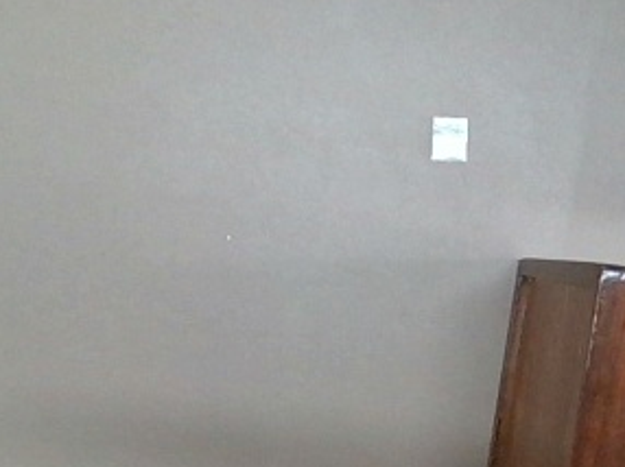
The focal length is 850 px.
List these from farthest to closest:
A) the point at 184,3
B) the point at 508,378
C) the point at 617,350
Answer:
the point at 184,3 → the point at 508,378 → the point at 617,350

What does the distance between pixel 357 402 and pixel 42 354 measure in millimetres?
224

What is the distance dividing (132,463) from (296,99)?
0.281 m

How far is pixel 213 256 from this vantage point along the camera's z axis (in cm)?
60.0

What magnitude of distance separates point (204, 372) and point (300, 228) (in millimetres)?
122

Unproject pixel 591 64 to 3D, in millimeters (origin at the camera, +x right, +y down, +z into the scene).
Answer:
(192, -115, 590)

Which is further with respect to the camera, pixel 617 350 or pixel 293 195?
pixel 293 195

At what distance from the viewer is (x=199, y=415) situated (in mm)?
598

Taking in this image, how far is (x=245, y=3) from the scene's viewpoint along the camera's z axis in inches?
23.70

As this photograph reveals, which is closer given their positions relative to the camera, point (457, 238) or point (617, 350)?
point (617, 350)

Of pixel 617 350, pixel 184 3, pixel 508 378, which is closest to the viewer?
pixel 617 350

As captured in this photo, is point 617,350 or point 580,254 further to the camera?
point 580,254

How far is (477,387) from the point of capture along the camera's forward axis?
0.589 meters

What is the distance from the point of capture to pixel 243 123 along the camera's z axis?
1.971ft

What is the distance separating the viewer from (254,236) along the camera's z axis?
0.599 m

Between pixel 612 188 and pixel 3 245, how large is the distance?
426 mm

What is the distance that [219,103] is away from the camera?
0.602 m

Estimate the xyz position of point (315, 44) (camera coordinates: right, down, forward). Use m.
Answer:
(0.003, -0.126, 0.599)

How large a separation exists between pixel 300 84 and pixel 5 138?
20.6 cm

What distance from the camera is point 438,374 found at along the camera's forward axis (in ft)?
1.938

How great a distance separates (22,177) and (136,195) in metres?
0.079

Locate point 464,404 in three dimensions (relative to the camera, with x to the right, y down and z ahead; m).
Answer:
(0.108, 0.122, 0.589)

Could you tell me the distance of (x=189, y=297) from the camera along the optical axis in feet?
1.970
